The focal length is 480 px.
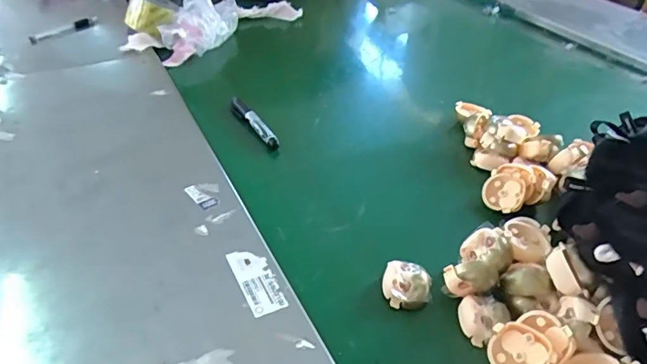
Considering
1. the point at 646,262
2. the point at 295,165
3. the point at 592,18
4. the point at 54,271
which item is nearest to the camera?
the point at 646,262

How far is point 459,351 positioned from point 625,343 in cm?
13.2

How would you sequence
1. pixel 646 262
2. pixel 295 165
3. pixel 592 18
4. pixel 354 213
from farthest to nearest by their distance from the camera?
pixel 592 18 → pixel 295 165 → pixel 354 213 → pixel 646 262

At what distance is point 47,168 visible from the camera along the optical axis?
1.847 feet

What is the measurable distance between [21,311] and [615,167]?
0.51 metres

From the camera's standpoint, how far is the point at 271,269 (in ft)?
1.49

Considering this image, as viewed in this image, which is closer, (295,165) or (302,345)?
(302,345)

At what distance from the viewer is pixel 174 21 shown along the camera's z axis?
0.84 meters

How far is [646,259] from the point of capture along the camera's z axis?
15.01 inches

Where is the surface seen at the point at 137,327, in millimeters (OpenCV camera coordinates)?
(-154, 120, 399)

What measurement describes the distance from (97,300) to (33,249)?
4.04 inches

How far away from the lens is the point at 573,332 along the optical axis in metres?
0.41

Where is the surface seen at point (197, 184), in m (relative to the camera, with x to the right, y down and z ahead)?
(-0.141, 0.002, 0.542)

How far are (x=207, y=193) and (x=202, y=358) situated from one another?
20.4 cm

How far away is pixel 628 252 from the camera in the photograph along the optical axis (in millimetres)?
390

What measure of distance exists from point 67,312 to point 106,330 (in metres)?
0.04

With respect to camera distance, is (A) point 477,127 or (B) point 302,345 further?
(A) point 477,127

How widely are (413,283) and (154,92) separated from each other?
46.3cm

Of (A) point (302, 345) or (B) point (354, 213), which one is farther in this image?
(B) point (354, 213)

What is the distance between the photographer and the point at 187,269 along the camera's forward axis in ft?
1.48

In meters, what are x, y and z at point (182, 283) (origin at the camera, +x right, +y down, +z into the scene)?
(-0.128, 0.092, 0.441)

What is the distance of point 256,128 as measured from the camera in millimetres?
660

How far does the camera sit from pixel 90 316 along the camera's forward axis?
0.41 meters
